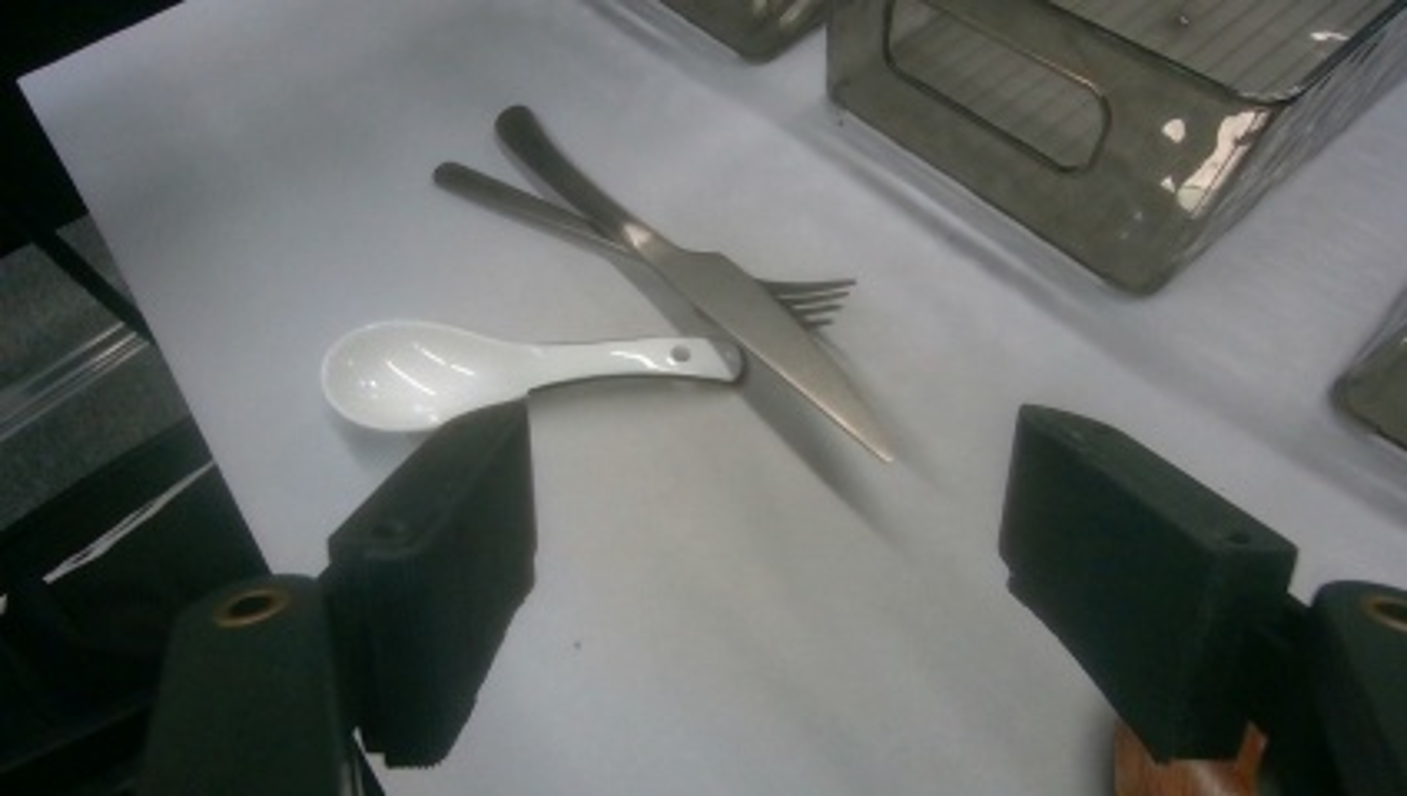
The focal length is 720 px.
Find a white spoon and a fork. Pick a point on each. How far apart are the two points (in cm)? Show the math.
White spoon: pixel (413, 373), depth ≈ 23.7 cm
Fork: pixel (814, 300), depth ≈ 24.5 cm
Gap across the image ≈ 13.5 cm
Depth gap = 24.5 − 23.7 = 0.8 cm
Distance = √(gap across the image² + depth gap²) = √(13.5² + 0.8²) = 13.5 cm
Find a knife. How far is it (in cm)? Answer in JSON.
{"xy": [725, 293], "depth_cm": 23.4}
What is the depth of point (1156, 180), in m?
0.20
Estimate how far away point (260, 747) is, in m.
0.05
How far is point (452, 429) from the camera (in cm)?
9.0
